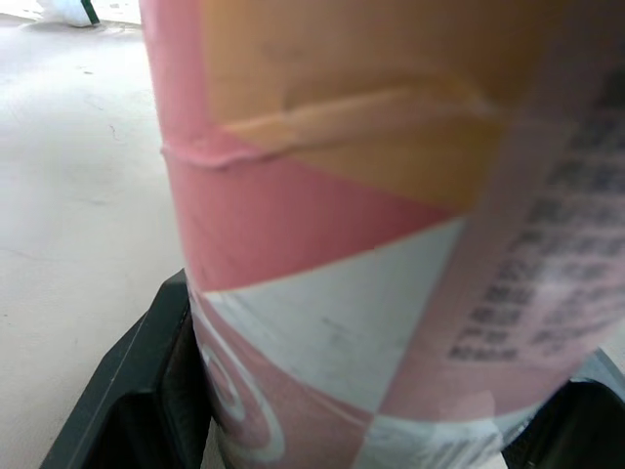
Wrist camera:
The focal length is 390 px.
(1) Now find how far the surface at (596, 151) is from the surface at (31, 454).
Solution: Approximately 9.9 cm
(2) Is the surface at (31, 454) less than 3 cm away from where the picture was taken? Yes or no?
Solution: No
(3) What distance separates the surface at (596, 151) from the camera?
Solution: Approximately 4.1 cm
(4) Estimate the true distance between the surface at (21, 233) and the surface at (59, 202).
Solution: Approximately 1.6 cm
